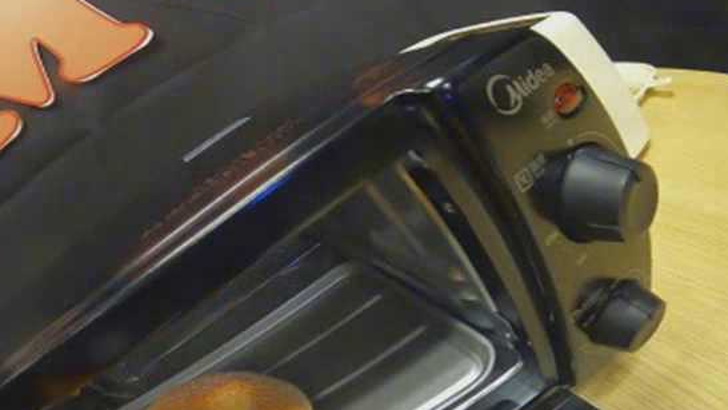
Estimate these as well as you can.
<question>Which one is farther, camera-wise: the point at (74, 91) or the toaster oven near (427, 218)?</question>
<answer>the point at (74, 91)</answer>
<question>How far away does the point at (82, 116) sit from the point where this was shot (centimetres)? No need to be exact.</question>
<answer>around 49 cm</answer>
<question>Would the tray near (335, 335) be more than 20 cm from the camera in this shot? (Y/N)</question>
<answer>Y</answer>
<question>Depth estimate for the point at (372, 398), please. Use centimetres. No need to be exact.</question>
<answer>around 17 cm</answer>
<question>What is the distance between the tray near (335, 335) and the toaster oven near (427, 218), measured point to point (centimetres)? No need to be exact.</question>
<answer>around 12 cm</answer>
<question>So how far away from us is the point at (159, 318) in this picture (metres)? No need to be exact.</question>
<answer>around 0.10 m</answer>
